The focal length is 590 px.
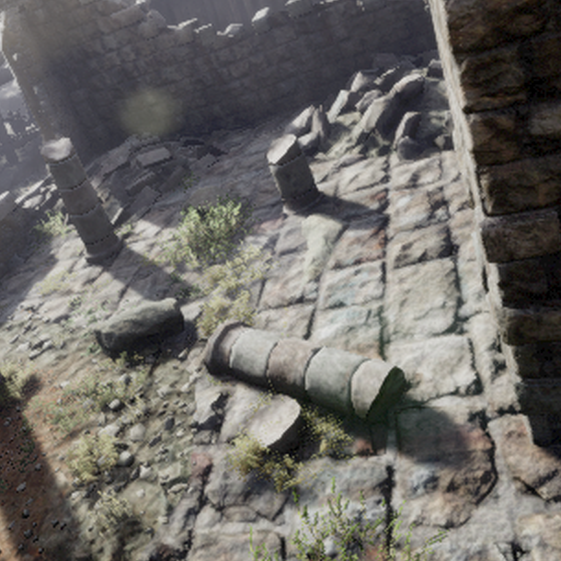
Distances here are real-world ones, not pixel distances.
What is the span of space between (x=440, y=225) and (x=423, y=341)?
2031 millimetres

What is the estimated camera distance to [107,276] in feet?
32.6

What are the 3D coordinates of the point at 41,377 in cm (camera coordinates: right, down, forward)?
(-324, 127, 795)

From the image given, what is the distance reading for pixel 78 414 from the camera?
7.07m

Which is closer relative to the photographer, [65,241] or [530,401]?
[530,401]

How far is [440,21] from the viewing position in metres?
3.32

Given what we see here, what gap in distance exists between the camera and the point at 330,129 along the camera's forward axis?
36.1 ft

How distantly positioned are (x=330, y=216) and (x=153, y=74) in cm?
751

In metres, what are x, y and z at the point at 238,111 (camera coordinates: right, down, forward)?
(-1.06, -4.23, 14.10)

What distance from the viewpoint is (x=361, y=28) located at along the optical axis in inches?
493

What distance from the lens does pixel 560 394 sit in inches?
186

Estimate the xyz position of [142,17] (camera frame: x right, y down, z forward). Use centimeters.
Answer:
(-327, -627, 1288)

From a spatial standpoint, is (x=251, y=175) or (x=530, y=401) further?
(x=251, y=175)

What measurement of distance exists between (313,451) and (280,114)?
31.8ft

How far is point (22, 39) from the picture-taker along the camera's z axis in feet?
41.0

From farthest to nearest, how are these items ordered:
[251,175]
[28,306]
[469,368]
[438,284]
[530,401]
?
1. [251,175]
2. [28,306]
3. [438,284]
4. [469,368]
5. [530,401]

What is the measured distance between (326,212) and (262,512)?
483 centimetres

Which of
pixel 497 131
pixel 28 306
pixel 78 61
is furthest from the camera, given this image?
pixel 78 61

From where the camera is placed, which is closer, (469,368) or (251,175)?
(469,368)

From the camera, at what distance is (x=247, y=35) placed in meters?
12.9

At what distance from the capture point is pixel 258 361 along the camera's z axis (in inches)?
253

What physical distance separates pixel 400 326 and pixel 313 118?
5.78 meters

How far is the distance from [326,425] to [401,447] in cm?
72
